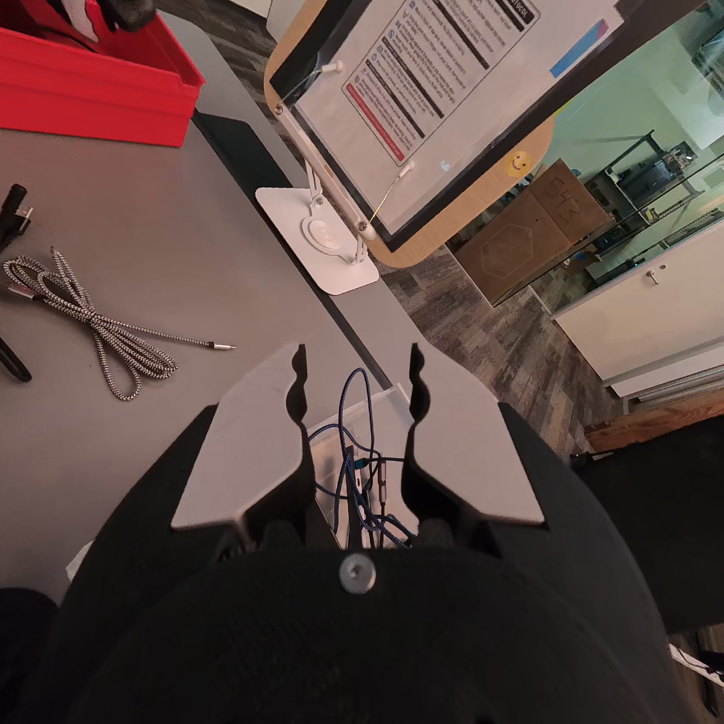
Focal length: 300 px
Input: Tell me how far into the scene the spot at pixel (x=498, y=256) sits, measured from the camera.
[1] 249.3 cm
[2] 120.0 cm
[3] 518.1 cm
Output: [1] 249.3 cm
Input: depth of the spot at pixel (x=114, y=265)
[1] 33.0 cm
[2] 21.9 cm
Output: [1] 33.0 cm
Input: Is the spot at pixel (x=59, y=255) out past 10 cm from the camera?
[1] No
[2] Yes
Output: [2] Yes
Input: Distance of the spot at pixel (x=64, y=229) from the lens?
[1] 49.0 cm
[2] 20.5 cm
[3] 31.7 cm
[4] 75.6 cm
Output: [3] 31.7 cm
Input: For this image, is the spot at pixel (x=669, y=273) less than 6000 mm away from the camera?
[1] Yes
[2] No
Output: [1] Yes
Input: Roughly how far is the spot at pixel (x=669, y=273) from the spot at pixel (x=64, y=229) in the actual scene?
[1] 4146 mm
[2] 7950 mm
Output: [1] 4146 mm
